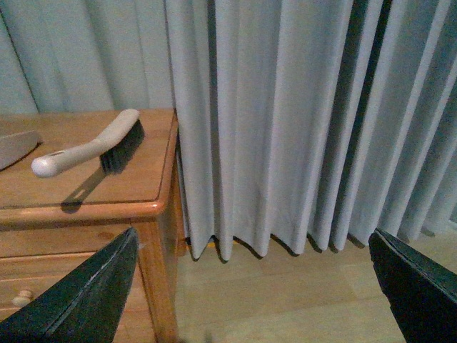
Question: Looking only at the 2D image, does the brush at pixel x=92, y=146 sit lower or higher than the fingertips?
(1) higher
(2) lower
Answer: (1) higher

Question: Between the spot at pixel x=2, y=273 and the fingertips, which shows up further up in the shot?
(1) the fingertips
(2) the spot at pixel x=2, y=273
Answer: (1) the fingertips

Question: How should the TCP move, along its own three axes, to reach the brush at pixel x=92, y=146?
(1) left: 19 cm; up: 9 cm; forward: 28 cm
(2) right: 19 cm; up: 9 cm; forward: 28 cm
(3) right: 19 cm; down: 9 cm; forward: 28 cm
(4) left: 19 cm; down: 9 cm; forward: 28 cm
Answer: (4) left: 19 cm; down: 9 cm; forward: 28 cm

